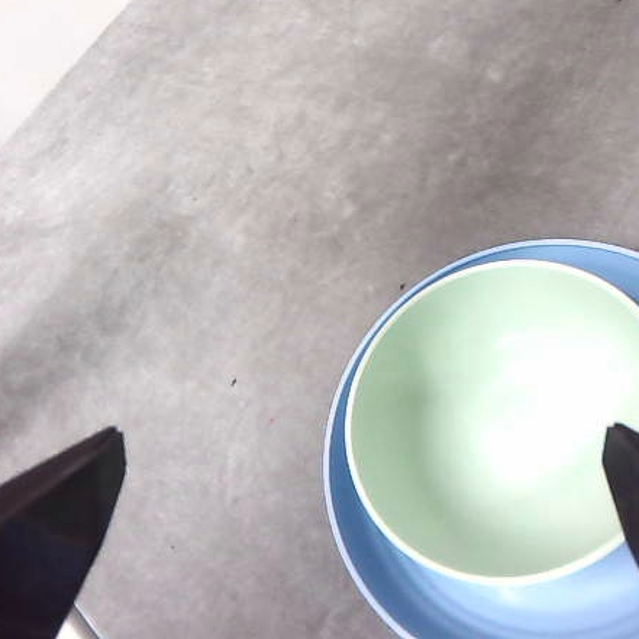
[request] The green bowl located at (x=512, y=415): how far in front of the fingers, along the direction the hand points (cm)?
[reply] 17.2 centimetres
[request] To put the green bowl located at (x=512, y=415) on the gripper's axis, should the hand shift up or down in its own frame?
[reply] down
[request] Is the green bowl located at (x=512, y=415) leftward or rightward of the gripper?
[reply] right
